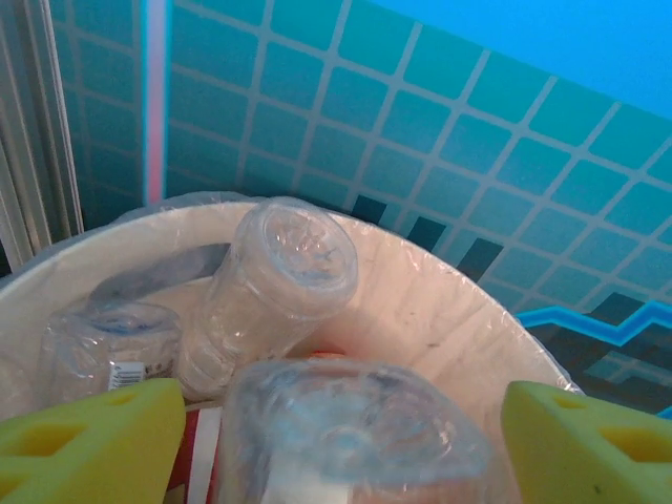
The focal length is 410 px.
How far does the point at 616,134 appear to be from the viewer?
22.1cm

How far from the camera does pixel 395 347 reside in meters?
0.277

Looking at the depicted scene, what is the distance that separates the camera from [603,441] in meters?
0.064

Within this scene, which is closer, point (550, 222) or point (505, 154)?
point (505, 154)

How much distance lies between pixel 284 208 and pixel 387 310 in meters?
0.097

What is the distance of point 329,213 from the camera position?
0.238m

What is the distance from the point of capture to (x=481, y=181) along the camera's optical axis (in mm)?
252

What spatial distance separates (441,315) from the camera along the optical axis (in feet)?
0.807

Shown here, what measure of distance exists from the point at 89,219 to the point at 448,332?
28.4 cm

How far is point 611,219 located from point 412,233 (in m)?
0.124

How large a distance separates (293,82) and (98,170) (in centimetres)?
16.2

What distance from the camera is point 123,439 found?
7.0cm

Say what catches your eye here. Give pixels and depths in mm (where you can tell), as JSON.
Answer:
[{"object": "clear bottle", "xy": [357, 421]}, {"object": "bin", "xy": [462, 316], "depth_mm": 237}]

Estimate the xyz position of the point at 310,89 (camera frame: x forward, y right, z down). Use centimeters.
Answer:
(23.4, -1.5, -9.3)

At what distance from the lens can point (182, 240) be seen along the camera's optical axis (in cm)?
21.0

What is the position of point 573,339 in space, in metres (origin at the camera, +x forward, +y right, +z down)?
(0.323, 0.190, 0.070)

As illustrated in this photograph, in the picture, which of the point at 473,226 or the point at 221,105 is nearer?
the point at 221,105

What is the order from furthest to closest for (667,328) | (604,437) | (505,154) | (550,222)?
(667,328), (550,222), (505,154), (604,437)
